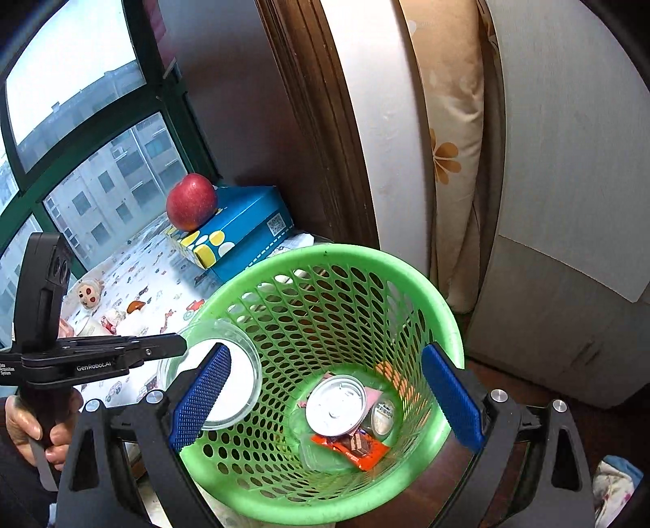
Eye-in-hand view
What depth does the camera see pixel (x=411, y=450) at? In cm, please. 12.5
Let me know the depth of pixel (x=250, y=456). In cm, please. 21.1
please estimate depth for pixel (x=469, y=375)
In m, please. 0.078
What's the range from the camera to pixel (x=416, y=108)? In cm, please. 43.1
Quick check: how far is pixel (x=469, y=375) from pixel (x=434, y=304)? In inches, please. 4.7
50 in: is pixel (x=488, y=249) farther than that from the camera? No.
